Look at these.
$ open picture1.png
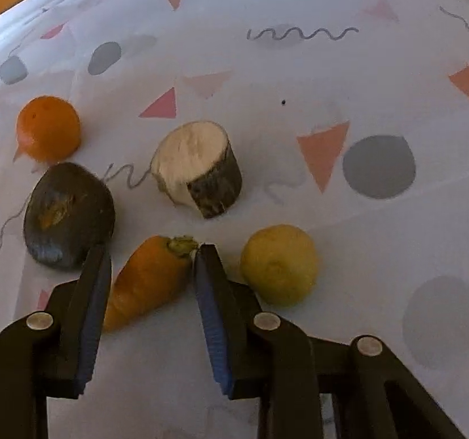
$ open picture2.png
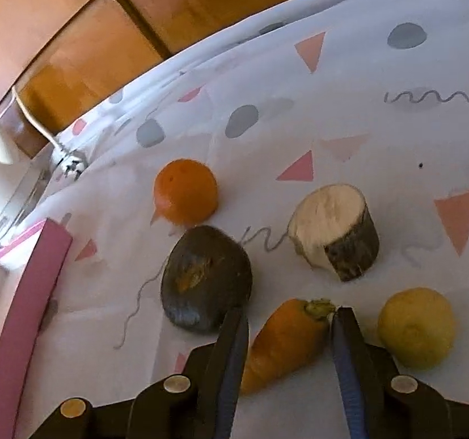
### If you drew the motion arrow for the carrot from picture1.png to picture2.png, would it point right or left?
right

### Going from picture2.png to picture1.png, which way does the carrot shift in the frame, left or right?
left

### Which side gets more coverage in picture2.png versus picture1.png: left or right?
left

